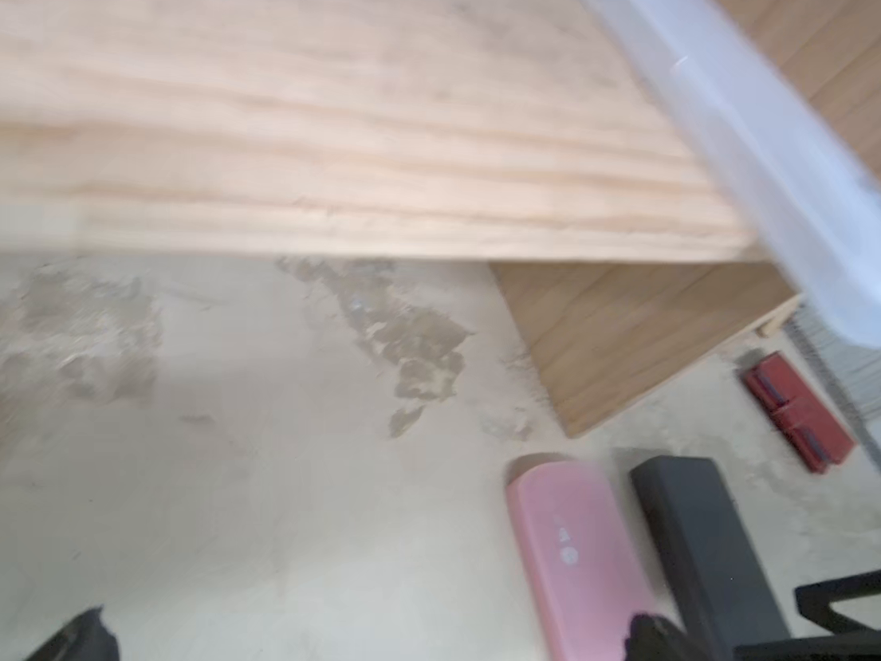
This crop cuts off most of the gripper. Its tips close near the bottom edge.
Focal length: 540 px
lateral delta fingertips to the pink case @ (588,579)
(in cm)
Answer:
right 13.1
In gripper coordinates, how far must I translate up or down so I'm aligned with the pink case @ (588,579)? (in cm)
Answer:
down 18.4
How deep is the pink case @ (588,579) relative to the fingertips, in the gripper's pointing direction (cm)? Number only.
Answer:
16.8
